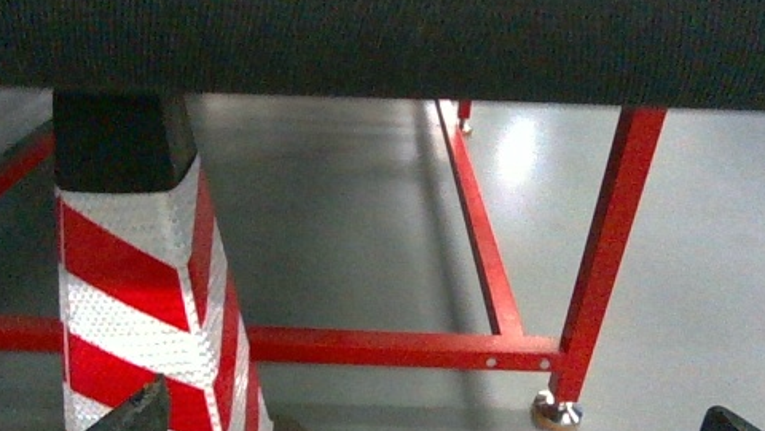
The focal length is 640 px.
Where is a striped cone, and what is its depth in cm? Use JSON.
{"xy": [149, 289], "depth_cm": 56.8}
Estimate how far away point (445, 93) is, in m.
0.154
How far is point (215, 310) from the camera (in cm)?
63.4
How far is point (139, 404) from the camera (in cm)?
9.8
